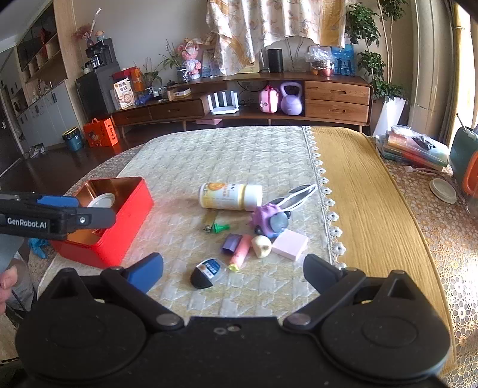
Question: If the yellow cloth seen at (382, 237) were pushed directly away from the centre of the photo, which way would it move in the image, right or left?
1) right
2) left
Answer: 1

Question: Is this statement true or false: the pink block seen at (289, 244) is larger than the red box seen at (100, 134) in real life?
1) true
2) false
Answer: 2

Question: If you resized a life-size image of the red box seen at (100, 134) to match the actual dimensions of the pink block seen at (289, 244), would you be enlarging it?
1) yes
2) no
Answer: 2

